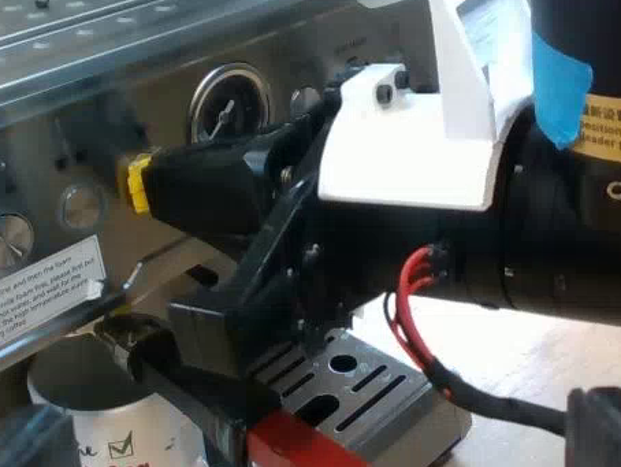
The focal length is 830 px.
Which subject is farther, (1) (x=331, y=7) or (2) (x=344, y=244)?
(1) (x=331, y=7)

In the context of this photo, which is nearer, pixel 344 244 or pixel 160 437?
pixel 344 244

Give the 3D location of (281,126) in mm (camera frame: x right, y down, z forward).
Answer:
(-10, -37, 286)

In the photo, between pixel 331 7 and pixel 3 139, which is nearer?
pixel 3 139

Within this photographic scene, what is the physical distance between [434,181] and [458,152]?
0.01m

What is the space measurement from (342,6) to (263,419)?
0.606 feet

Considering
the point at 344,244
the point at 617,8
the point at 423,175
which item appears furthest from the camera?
the point at 344,244

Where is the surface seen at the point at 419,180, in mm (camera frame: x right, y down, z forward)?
(30, -15, 233)

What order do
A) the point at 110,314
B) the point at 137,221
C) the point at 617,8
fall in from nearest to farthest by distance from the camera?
the point at 617,8, the point at 137,221, the point at 110,314

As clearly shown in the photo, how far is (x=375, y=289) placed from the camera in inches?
10.26

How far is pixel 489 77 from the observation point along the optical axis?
22.8 cm

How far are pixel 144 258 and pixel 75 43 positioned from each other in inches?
3.42

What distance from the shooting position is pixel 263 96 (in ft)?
1.17

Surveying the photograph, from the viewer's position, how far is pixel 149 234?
0.33 m

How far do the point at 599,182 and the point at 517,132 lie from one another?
0.103ft

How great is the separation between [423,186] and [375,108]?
3.1 centimetres

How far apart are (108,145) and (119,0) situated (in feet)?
0.25

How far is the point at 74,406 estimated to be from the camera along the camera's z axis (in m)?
0.39

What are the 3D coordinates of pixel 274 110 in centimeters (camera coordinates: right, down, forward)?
(-1.6, -5.3, 36.3)

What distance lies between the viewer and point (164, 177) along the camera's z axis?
302 mm

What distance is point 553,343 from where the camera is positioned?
65.0 cm

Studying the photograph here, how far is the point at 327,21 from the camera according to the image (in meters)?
0.37

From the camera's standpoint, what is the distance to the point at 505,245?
9.16 inches
